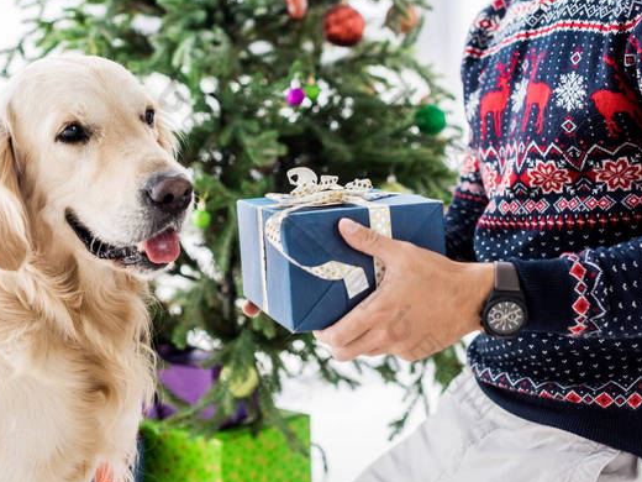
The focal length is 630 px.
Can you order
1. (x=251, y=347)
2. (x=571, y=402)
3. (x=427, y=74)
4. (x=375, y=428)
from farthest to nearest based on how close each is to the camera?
(x=375, y=428), (x=427, y=74), (x=251, y=347), (x=571, y=402)

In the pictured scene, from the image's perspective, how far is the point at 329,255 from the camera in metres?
0.78

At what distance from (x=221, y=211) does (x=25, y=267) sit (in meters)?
0.78

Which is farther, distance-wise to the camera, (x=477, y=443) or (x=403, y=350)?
(x=477, y=443)

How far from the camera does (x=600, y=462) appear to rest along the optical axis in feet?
3.09

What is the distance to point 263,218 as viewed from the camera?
2.76ft

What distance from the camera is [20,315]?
1107mm

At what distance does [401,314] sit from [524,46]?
2.00 feet

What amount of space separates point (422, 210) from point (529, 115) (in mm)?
338

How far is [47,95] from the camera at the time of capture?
3.70ft

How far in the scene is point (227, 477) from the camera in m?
1.90

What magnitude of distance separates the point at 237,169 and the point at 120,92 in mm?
626

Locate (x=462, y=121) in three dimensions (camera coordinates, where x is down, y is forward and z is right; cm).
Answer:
(-77, 403, 91)

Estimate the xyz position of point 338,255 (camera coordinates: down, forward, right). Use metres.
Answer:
(0.02, 0.78, 0.02)

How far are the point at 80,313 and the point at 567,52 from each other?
0.98 meters

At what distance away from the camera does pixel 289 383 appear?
349cm

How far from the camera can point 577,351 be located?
98 cm

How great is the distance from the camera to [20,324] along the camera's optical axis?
1.10 metres

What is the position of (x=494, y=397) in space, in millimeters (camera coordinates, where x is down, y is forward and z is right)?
(276, 1102, 306)

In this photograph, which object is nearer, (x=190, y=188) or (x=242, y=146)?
(x=190, y=188)

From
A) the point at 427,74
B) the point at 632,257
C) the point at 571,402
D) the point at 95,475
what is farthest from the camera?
the point at 427,74

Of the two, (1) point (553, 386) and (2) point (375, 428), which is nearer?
(1) point (553, 386)

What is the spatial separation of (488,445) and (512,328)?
376 millimetres
